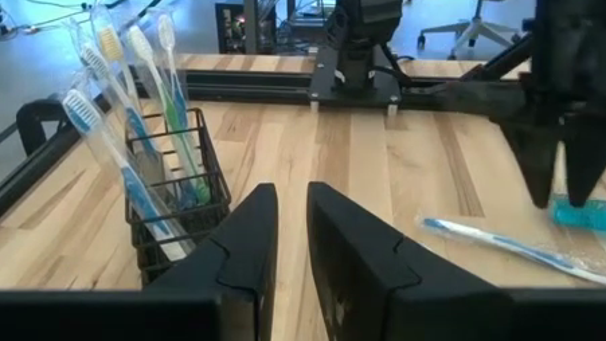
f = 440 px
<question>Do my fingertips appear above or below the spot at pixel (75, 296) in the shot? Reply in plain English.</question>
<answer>The fingertips appear above the spot at pixel (75, 296) in the shot.</answer>
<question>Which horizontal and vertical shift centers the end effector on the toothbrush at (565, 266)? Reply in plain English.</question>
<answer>For the TCP to aim directly at the toothbrush at (565, 266), the required in-plane correction is 24.8 cm right and 18.0 cm down.</answer>
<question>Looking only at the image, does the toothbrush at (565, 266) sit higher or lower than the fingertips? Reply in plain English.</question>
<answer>In the image, the toothbrush at (565, 266) appears lower than the fingertips.</answer>
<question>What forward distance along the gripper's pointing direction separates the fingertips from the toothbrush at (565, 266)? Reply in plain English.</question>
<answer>Moving straight along its axis, the tool tip reaches the level of the toothbrush at (565, 266) after 20.2 cm.</answer>
